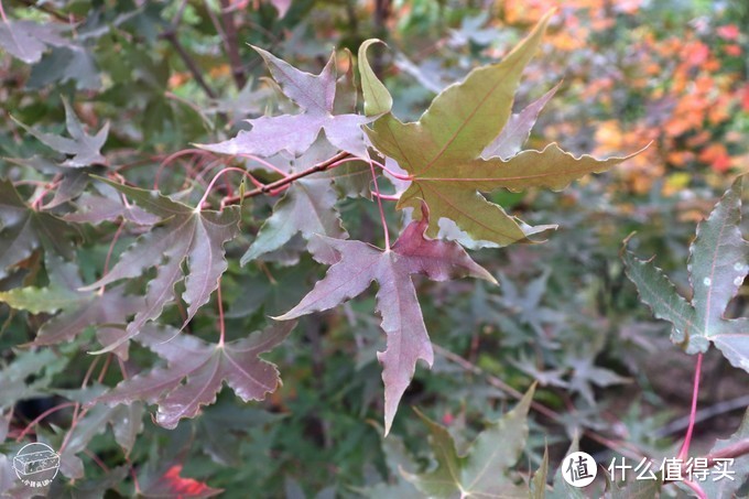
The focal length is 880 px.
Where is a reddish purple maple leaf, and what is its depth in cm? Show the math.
Pixel: (391, 296)
Edge pixels: (387, 431), (422, 204)
Span in the image = sqrt((422 - 387)^2 + (431 - 204)^2) = 230 px
True span: about 7.7 cm
Distance from the camera = focal length * true span / span in the image = 880 * 7.7 / 230 = 29.5 cm
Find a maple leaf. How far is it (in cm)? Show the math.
Pixel: (463, 148)
Edge pixels: (370, 139), (626, 159)
Span in the image = sqrt((626 - 370)^2 + (159 - 139)^2) = 257 px
True span: about 8.1 cm
Distance from the camera = focal length * true span / span in the image = 880 * 8.1 / 257 = 27.7 cm
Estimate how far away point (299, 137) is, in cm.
29.8
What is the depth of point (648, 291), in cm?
33.7
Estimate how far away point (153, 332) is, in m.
0.37
